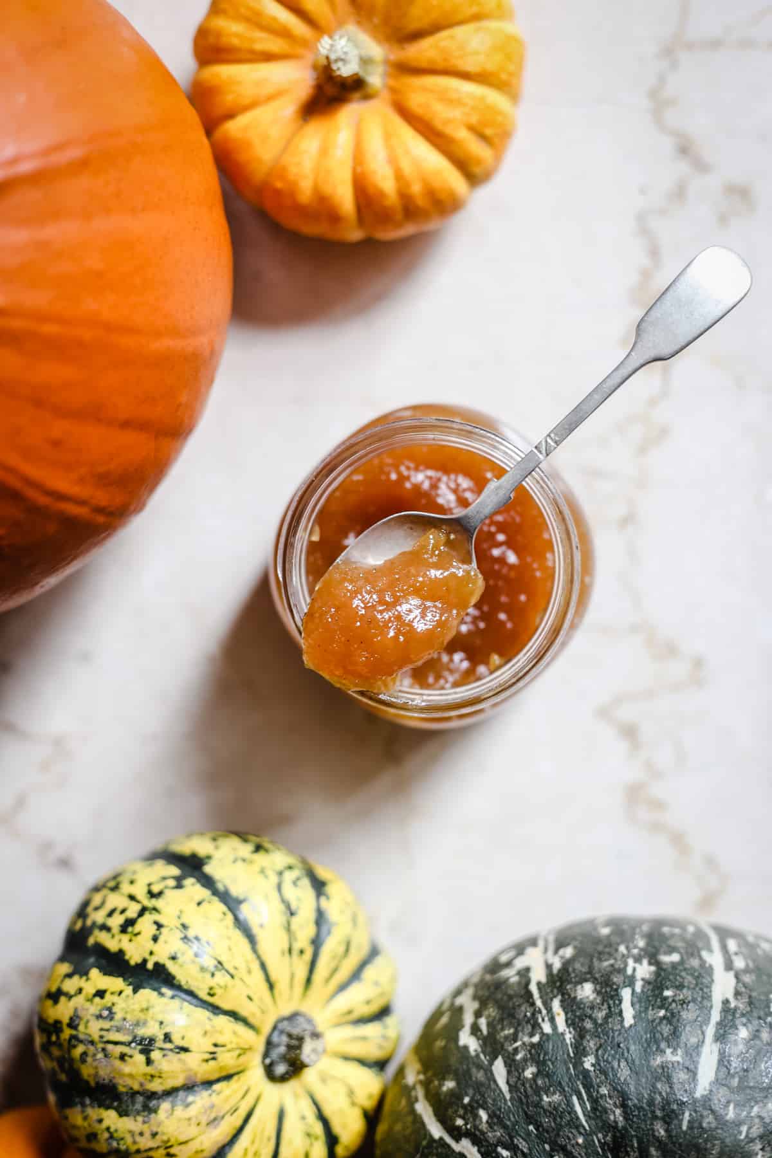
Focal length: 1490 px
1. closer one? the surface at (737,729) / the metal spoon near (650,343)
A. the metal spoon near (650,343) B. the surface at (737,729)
A
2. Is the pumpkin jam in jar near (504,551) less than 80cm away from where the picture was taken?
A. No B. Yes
B
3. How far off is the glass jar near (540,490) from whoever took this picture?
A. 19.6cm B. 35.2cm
B
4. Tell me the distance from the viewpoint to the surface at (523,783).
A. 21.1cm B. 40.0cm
B
